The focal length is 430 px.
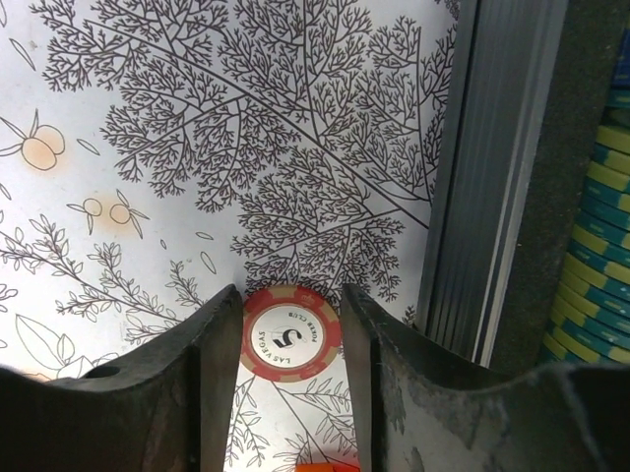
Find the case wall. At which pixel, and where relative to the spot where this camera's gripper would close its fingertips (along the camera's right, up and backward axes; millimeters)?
(463, 198), offset (47, 30, 37)

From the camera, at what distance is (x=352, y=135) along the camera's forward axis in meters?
0.135

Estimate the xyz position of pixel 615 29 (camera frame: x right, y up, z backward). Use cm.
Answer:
(5.4, 3.7, -7.9)

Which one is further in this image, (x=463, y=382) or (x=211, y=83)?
(x=211, y=83)

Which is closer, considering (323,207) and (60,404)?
(60,404)

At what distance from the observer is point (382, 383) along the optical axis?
3.12 inches

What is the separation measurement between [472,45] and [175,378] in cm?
10.3

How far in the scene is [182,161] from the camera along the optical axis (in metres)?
0.133

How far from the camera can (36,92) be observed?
0.123 m

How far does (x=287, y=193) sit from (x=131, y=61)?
2.40 inches

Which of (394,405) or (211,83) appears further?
(211,83)

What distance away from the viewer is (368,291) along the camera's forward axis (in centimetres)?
15.3

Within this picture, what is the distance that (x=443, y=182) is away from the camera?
124 mm

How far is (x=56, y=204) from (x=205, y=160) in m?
0.051

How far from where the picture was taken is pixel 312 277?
0.491 ft

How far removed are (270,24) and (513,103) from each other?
0.235 feet

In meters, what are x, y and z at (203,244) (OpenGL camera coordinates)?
(-0.038, -0.003, -0.143)

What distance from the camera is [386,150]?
137mm
